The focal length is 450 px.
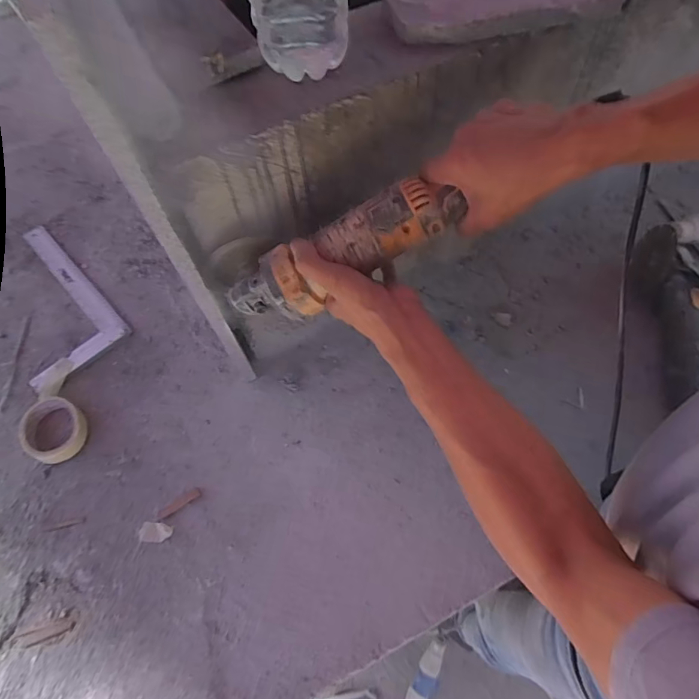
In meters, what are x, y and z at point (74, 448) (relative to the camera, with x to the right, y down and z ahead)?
(-0.400, 0.144, 0.657)

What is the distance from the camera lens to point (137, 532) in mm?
621

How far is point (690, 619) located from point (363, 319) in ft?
1.003

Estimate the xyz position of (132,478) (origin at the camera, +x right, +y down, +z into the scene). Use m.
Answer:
(-0.315, 0.186, 0.654)

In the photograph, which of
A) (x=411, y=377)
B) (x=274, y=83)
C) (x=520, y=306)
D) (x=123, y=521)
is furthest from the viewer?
(x=520, y=306)

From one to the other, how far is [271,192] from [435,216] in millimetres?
178

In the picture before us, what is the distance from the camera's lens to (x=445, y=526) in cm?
59.2

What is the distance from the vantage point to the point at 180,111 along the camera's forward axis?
40.7 cm

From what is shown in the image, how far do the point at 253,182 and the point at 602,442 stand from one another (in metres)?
0.561

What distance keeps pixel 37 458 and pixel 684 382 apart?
915 mm

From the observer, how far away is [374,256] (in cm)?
45.4

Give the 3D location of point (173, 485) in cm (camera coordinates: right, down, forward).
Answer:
(-25.0, 19.4, 64.2)

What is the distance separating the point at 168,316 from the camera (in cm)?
78.2

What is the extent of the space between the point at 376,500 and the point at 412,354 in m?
0.284

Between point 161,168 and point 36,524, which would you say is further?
point 36,524

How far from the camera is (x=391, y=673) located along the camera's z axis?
1099 millimetres

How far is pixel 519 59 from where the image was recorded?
1.676 ft

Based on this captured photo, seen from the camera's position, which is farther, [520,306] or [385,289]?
[520,306]

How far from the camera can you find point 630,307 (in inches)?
29.07

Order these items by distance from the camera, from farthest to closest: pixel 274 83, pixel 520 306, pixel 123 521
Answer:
pixel 520 306, pixel 123 521, pixel 274 83

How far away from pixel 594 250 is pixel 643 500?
0.579 meters

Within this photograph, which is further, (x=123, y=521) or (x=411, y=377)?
(x=123, y=521)

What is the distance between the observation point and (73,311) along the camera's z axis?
79.7 cm
